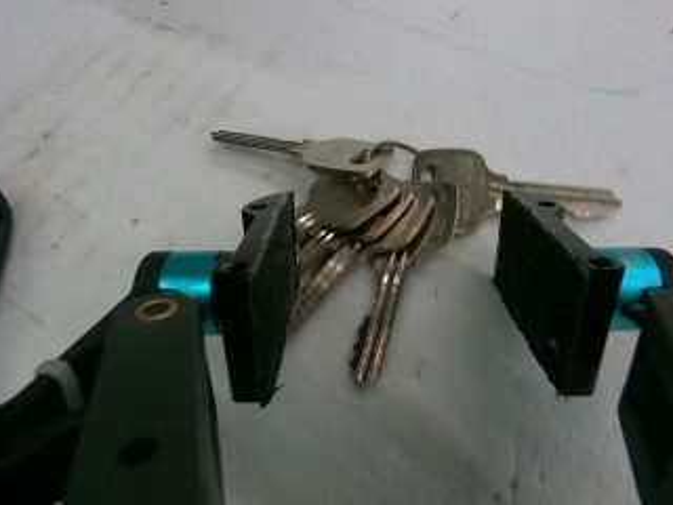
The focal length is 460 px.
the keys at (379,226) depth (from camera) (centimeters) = 11
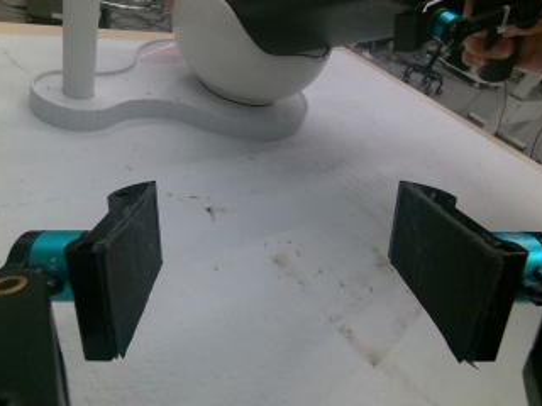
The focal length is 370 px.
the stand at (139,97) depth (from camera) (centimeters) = 27
